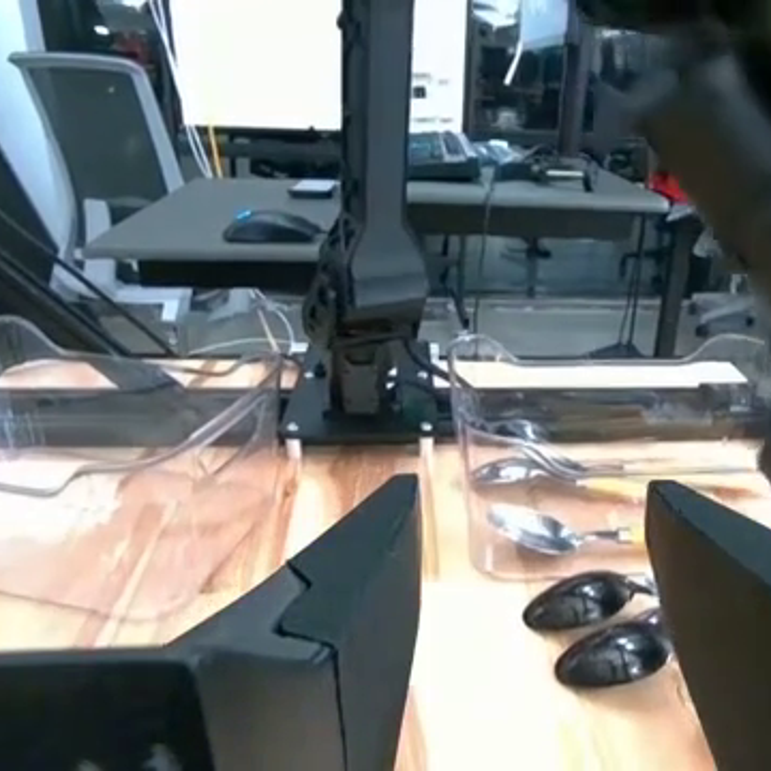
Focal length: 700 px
With the camera's leftward direction counted as positive, is the sideways correction the gripper needs to line up with the dark spoon at (624, 652) negative or positive? Format: JSON -> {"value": "negative"}
If the picture were flipped upside down, would the silver spoon at (523, 525) be below the dark spoon at (624, 652)? Format: JSON -> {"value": "yes"}
